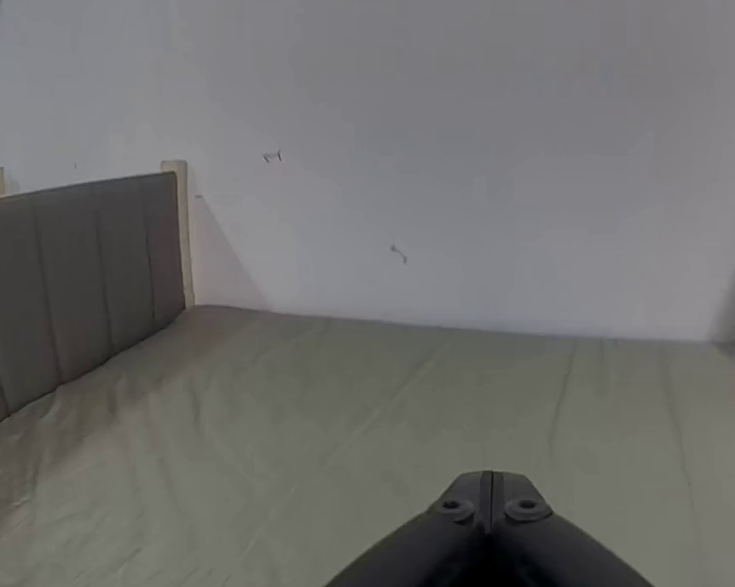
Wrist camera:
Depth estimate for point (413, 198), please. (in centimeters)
110.8 cm

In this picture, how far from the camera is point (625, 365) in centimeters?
89.8 cm

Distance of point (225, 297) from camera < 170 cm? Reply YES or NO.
YES

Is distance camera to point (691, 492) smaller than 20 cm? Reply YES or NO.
NO

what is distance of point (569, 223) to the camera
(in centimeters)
102.6 cm

